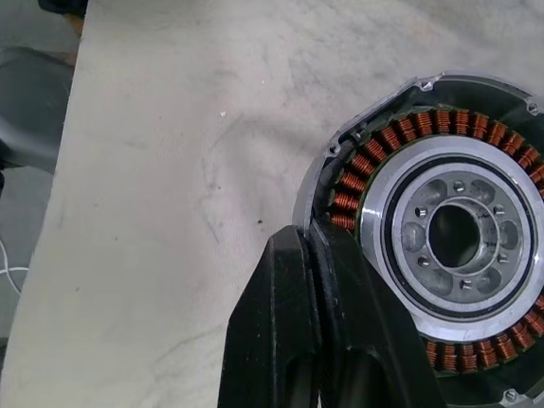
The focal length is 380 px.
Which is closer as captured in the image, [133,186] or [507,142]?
[507,142]

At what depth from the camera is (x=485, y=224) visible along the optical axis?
0.10 metres

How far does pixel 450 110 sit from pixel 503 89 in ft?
0.06

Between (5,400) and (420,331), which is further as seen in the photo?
(5,400)

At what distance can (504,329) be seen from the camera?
0.10 meters

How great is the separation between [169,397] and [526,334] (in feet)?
0.36

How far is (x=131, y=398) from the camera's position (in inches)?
4.89

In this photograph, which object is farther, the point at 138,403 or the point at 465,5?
the point at 465,5

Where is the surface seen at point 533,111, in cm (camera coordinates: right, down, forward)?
(7.9, -2.8, 11.3)

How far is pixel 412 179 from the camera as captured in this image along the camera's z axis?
0.10m

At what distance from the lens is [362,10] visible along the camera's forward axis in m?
0.16

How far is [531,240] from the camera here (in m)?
0.10

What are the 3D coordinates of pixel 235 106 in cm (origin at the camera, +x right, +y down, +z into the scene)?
(-1.4, -3.8, 14.6)

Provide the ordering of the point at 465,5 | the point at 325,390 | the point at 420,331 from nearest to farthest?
the point at 325,390 < the point at 420,331 < the point at 465,5

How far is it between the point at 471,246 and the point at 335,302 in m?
0.06

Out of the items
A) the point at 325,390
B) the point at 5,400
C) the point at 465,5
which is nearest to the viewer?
the point at 325,390

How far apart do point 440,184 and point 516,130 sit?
0.04 m

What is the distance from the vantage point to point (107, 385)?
125 mm

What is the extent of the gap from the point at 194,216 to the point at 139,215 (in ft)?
0.07

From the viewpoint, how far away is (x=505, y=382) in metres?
0.10

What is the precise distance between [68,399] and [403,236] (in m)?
0.12

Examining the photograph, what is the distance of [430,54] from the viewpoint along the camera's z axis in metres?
0.15

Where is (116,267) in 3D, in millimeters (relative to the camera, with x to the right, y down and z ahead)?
(-56, 23, 133)
